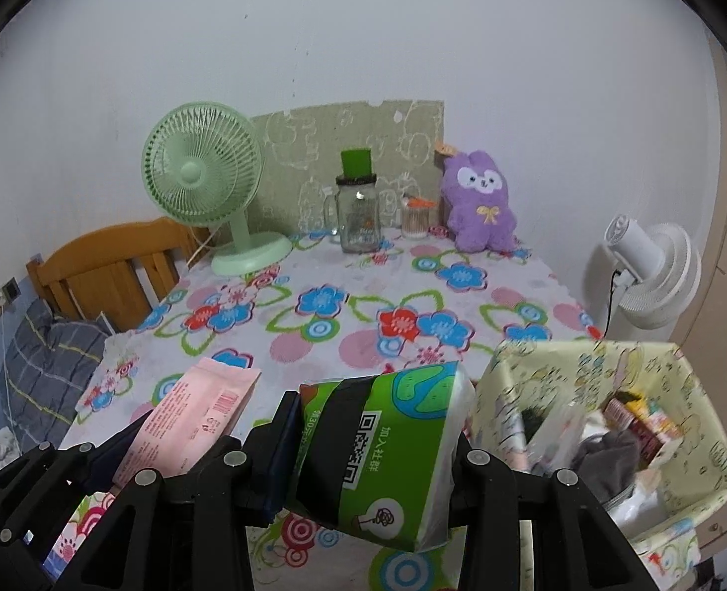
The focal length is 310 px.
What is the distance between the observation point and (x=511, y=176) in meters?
0.604

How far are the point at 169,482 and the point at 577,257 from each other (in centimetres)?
92.0

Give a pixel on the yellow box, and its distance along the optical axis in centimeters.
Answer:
(547,374), 19.3 centimeters

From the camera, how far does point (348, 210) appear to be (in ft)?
1.708

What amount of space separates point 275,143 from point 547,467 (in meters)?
0.692

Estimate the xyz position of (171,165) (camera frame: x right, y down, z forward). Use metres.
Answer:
(-0.298, -0.212, 0.382)

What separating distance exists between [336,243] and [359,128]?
25.2cm

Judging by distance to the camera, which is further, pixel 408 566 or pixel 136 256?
pixel 136 256

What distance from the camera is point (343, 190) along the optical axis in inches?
20.20

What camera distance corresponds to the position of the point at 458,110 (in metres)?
0.538

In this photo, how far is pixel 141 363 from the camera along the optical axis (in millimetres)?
344

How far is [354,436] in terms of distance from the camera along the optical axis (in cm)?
7.9

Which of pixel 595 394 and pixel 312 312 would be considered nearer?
pixel 595 394

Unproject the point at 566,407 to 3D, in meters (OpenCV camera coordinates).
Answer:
(0.155, 0.080, 0.183)

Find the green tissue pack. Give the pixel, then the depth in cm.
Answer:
[387,444], 7.1 cm

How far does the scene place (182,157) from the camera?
377 mm

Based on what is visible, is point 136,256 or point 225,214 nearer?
point 225,214

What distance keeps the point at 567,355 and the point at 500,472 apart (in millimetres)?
162

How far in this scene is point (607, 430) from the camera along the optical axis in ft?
0.573
